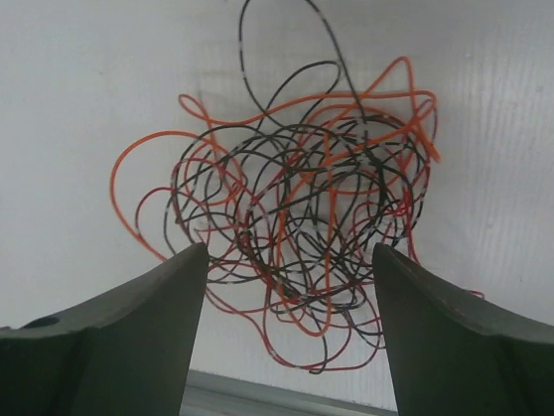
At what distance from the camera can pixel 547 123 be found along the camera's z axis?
0.604ft

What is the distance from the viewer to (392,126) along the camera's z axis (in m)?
0.208

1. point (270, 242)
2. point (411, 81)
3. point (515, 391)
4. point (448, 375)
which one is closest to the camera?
point (515, 391)

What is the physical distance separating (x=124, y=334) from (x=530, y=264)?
20.9cm

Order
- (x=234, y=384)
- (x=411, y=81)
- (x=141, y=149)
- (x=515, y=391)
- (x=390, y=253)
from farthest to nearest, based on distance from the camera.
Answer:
(x=234, y=384)
(x=141, y=149)
(x=411, y=81)
(x=390, y=253)
(x=515, y=391)

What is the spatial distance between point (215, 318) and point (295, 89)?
0.587 feet

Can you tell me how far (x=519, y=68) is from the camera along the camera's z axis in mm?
181

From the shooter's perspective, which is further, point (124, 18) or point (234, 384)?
point (234, 384)

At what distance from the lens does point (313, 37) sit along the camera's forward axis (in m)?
0.215

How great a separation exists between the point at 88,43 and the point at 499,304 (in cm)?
30.8

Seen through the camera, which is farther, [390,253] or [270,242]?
[270,242]

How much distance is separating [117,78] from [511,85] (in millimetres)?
239

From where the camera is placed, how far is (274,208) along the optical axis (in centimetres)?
24.7

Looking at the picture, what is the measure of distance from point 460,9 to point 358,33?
50 mm

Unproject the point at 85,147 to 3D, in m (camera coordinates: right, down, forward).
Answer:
(-0.139, -0.045, 0.292)

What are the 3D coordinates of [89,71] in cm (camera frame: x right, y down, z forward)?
(-12.8, -9.4, 27.4)

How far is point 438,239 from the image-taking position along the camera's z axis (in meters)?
0.218

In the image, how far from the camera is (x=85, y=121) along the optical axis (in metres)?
0.286

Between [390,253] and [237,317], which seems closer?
[390,253]

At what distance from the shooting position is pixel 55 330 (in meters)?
0.069

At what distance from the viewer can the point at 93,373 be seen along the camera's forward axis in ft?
0.224

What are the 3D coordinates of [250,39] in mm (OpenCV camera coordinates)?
(-15, -99, 228)

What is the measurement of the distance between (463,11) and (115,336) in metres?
0.201
